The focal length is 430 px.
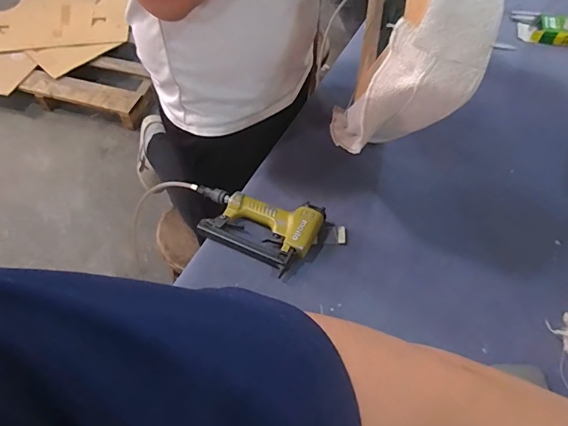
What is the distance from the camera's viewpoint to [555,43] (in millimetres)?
1042

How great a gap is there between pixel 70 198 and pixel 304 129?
56.15 inches

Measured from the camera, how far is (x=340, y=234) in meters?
0.76

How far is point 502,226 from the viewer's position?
0.76 m

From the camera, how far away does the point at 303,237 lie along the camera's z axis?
0.72 meters

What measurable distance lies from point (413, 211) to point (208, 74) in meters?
0.43

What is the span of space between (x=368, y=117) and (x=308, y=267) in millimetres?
280

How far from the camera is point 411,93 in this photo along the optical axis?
512mm

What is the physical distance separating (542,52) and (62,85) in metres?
1.81

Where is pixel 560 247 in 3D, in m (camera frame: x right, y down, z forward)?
(0.470, 0.060, 0.739)

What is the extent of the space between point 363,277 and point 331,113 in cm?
37.4

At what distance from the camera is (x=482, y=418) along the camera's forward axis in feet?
0.67

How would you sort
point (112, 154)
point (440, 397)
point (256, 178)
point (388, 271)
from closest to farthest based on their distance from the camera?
1. point (440, 397)
2. point (388, 271)
3. point (256, 178)
4. point (112, 154)

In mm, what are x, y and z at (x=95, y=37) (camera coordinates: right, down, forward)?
(-920, -853, 2117)

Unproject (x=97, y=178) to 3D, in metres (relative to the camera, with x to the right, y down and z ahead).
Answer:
(-0.818, -0.148, 1.881)

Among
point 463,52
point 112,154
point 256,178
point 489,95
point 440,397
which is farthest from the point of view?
point 112,154

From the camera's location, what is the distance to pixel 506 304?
2.245ft

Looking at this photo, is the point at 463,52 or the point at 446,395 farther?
the point at 463,52

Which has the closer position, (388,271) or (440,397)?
(440,397)

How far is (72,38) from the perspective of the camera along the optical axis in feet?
6.89

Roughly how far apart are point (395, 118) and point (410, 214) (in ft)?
0.72

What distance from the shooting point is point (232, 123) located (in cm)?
81.2
